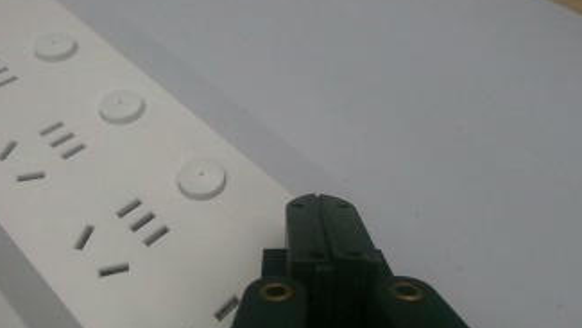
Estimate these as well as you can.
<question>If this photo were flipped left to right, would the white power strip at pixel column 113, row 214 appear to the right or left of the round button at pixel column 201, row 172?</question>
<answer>right</answer>
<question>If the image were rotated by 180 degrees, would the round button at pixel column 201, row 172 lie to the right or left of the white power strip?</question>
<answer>left</answer>
